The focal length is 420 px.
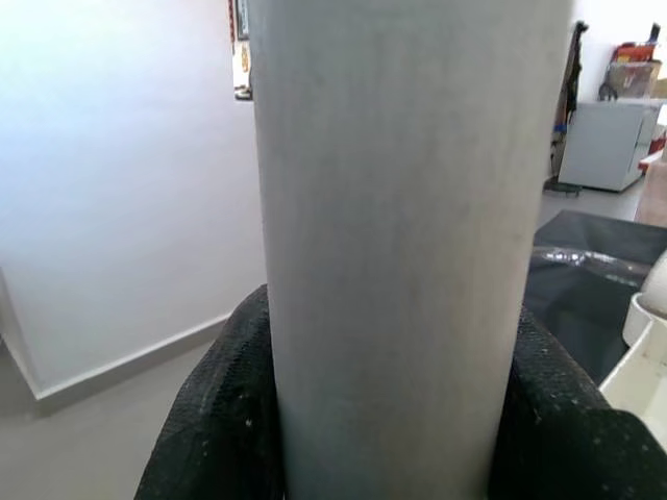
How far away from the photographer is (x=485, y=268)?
0.053m

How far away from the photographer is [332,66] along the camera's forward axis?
0.053 m

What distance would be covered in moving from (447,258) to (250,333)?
0.115 feet

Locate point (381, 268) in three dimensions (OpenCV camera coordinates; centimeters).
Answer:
(0.6, 0.3, 5.2)

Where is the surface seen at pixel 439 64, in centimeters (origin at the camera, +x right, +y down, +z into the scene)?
(1.3, -2.2, 5.1)

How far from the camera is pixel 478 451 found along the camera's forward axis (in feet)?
0.201

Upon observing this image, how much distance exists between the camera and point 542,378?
0.060 m

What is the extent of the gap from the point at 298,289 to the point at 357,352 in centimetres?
1.1

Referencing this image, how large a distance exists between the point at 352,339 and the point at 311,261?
0.44 inches

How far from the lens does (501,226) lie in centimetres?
5.4

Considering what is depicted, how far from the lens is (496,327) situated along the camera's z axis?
56mm

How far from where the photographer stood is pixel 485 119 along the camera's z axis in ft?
0.174

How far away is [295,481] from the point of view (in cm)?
6.6

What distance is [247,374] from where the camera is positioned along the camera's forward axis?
6.2 centimetres

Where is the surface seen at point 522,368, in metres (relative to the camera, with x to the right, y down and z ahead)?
(0.028, 0.018, 0.062)

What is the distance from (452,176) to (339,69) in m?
0.019

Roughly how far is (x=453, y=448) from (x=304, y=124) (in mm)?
49
